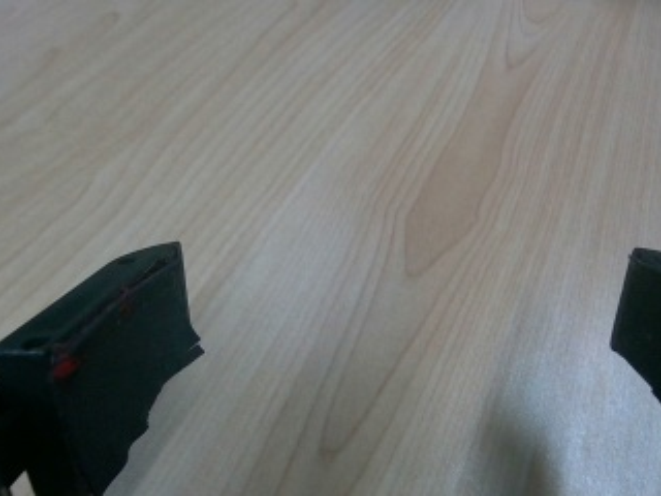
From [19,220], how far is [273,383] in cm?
11.9

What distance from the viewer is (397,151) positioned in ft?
0.586

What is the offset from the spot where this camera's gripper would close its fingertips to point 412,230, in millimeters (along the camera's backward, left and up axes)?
(-41, -11, 14)

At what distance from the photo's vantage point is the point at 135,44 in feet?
0.802

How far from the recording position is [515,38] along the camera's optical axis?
22.2 centimetres

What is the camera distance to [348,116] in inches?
7.64

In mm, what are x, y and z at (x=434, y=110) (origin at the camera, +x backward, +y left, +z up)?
(-192, -46, 60)

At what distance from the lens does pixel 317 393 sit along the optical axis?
0.403 ft

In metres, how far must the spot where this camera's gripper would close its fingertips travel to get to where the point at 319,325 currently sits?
0.034

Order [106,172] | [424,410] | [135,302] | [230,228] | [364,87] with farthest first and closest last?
[364,87] → [106,172] → [230,228] → [424,410] → [135,302]

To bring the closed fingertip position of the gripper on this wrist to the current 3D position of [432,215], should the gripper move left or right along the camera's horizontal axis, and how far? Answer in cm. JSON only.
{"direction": "right", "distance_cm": 1.9}

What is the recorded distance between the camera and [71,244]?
16.3 cm

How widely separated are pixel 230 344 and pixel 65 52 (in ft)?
0.669

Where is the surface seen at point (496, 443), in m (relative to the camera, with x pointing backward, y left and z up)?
(-0.111, -0.042, -0.050)

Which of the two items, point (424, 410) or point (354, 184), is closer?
point (424, 410)

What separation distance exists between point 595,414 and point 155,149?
18.2 centimetres

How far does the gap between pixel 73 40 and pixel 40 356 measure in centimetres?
25.5

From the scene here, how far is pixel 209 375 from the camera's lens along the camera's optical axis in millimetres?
129

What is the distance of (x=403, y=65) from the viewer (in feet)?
0.703

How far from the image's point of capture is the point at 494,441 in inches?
4.37

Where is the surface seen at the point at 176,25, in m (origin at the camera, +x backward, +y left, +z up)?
(-0.254, 0.085, 0.123)

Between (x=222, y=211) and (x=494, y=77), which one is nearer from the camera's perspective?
(x=222, y=211)

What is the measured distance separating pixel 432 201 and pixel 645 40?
158mm

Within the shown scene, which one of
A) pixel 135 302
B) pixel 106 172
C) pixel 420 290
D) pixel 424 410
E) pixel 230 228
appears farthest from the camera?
pixel 106 172

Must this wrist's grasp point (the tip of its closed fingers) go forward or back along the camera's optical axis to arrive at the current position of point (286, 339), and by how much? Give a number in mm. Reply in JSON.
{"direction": "forward", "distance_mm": 21}

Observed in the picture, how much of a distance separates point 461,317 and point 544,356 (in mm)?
25
